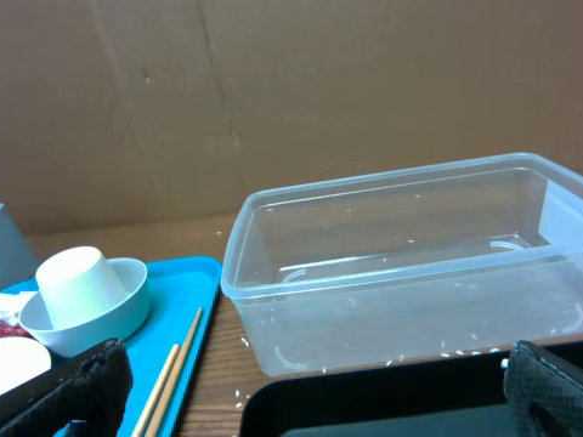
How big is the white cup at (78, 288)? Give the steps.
Physical size ≈ 7.1 cm
Opposite edges: (61, 253), (93, 317)
Size in pixels = √((93 − 61)² + (317 − 253)²) = 72 px
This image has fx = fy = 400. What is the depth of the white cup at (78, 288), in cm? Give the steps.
Depth = focal length × physical size ÷ size in pixels = 400 × 7.1 ÷ 72 = 39.4 cm
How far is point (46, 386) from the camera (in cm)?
6.9
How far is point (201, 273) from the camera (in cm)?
48.5
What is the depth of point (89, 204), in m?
0.664
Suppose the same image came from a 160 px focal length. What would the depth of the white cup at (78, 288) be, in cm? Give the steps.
Depth = focal length × physical size ÷ size in pixels = 160 × 7.1 ÷ 72 = 15.8 cm
